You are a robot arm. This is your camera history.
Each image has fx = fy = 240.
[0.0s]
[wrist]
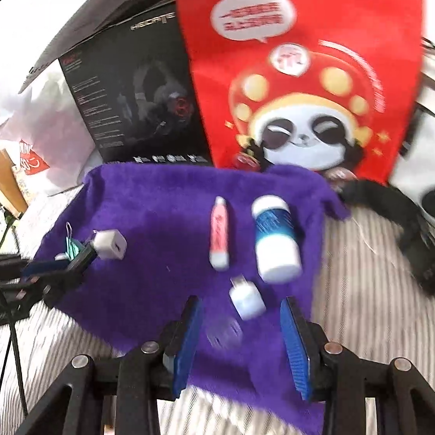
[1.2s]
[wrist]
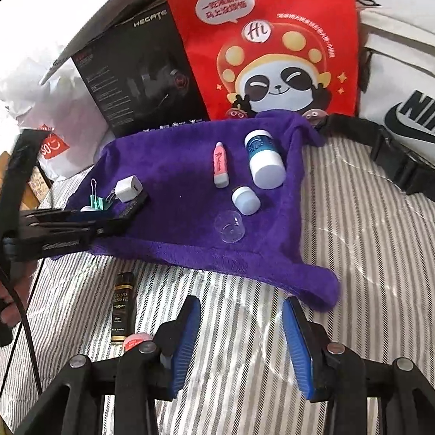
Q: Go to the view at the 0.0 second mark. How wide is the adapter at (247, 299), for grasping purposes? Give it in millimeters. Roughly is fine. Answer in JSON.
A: {"result_mm": 23}
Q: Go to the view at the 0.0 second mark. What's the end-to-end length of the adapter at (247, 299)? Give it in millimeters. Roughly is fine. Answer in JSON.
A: {"result_mm": 39}
